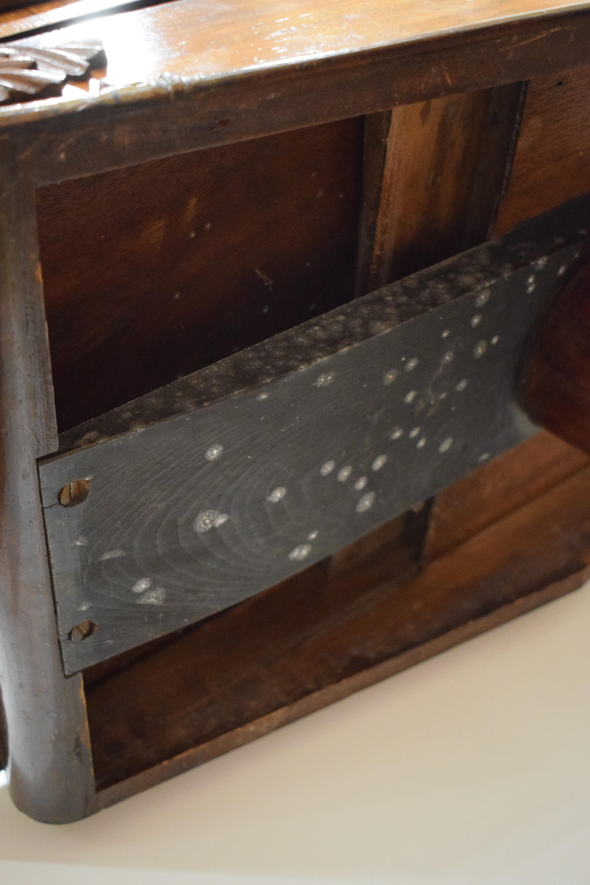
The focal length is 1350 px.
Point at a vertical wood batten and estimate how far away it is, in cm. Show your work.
Pixel: (434, 180)
Edge pixels: (356, 293), (516, 82)
Apparent size = sqrt((516 - 356)^2 + (293 - 82)^2) = 265 px
Physical size ≈ 11.0 cm
Distance from the camera = focal length * physical size / apparent size = 1350 * 11.0 / 265 = 56.0 cm
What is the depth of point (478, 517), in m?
0.704
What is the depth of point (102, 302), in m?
0.500
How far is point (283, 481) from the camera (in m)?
0.528
